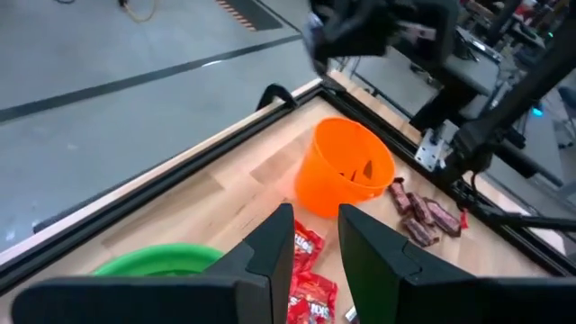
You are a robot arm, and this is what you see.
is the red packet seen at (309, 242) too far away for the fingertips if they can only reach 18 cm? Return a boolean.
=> true
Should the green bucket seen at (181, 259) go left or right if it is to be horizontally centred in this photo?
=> right
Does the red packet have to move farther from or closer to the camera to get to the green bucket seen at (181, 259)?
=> closer
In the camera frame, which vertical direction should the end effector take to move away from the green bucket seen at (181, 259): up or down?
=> up
